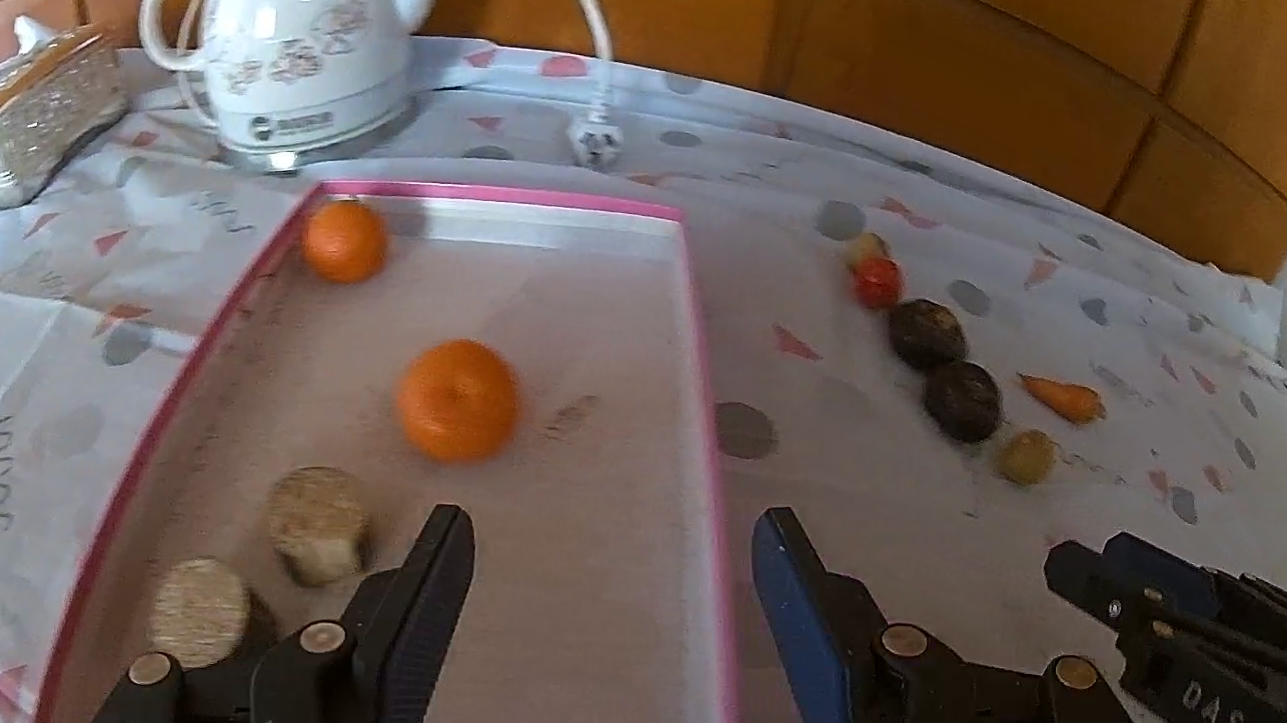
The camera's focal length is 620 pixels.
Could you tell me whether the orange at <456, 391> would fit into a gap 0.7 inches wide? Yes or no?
No.

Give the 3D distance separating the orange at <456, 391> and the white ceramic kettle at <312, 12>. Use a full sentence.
A string stretched from the orange at <456, 391> to the white ceramic kettle at <312, 12> would measure 10.3 inches.

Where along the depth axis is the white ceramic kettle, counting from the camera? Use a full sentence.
The white ceramic kettle is at a depth of 11.3 inches.

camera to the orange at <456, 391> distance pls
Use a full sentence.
The estimated depth of the orange at <456, 391> from the camera is 7.7 inches.

